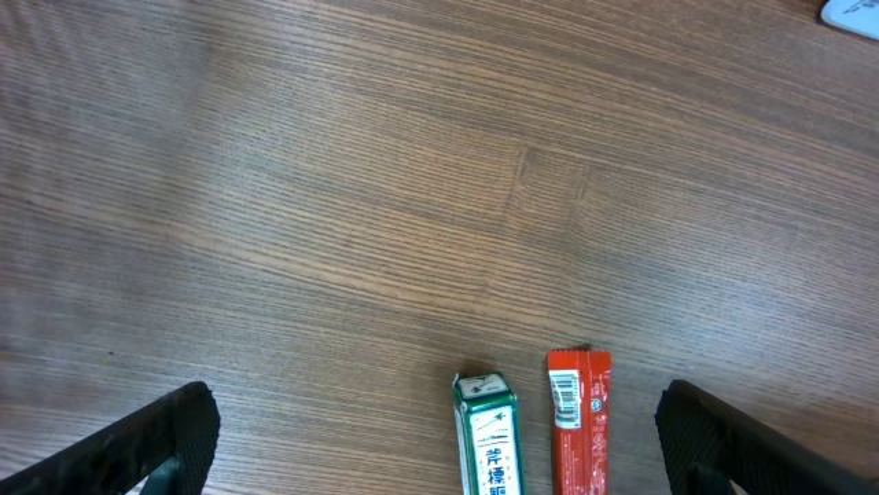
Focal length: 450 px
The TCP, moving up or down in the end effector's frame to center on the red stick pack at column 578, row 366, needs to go 9.5 centimetres down.
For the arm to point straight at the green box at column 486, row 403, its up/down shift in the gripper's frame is 9.5 centimetres down.
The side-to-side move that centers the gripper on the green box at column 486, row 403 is 2.4 centimetres right.
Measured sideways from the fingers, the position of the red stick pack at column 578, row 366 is 7.7 centimetres right.
